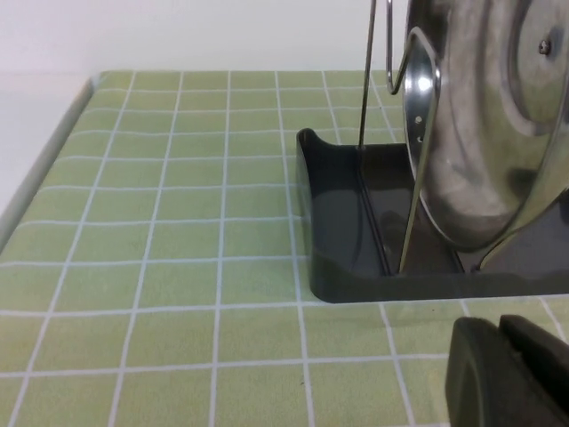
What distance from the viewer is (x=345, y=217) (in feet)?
1.241

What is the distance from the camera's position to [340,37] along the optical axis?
0.528 metres

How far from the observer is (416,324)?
12.01 inches

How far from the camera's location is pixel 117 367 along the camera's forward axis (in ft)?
0.904

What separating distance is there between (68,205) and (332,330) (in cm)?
20.3

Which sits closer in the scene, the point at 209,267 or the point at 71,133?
the point at 209,267

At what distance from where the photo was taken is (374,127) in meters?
0.473

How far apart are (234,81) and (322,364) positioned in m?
0.334

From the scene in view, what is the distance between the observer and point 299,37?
0.526 meters

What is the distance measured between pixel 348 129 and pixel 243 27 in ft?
0.490

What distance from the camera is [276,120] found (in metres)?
0.475

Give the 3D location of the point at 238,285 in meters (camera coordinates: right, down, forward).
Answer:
(-0.026, 0.036, 0.322)

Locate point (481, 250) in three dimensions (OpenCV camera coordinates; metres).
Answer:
(0.100, 0.012, 0.273)

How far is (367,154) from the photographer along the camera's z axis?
41.2 centimetres

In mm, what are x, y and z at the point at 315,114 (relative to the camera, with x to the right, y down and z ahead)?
(30, -100, 486)

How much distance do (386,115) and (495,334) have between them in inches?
16.20

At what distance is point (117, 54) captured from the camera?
52.7cm

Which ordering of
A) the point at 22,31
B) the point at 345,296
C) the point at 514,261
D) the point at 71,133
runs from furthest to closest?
the point at 22,31, the point at 71,133, the point at 514,261, the point at 345,296

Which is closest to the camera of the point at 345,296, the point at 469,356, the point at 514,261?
the point at 469,356

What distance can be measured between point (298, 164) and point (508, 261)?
157mm

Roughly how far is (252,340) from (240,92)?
11.44 inches

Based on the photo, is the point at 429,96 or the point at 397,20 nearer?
the point at 429,96

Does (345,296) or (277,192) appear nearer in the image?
(345,296)
